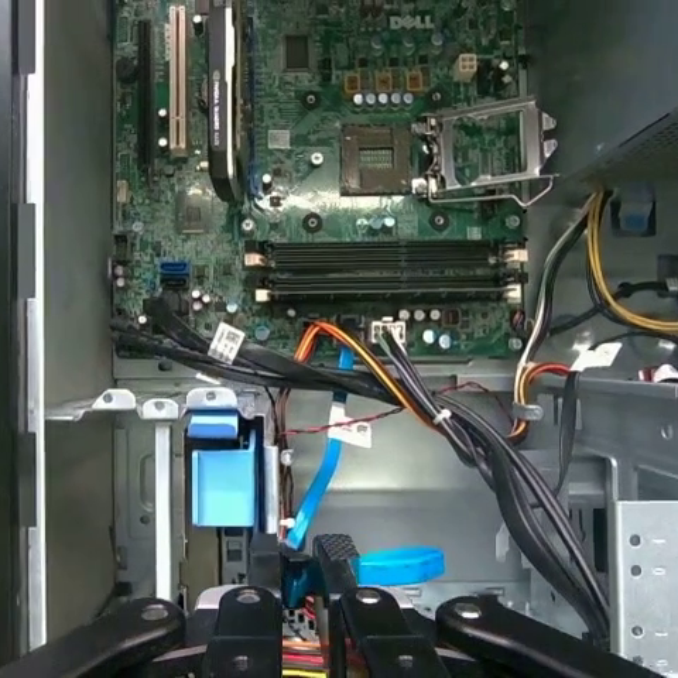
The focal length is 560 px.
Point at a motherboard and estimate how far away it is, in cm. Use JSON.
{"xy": [351, 185], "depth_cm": 33.3}
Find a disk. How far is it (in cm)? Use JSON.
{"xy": [225, 482], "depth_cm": 19.3}
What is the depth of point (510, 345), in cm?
32.9
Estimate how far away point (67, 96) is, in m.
0.254
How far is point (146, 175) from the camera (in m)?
0.339
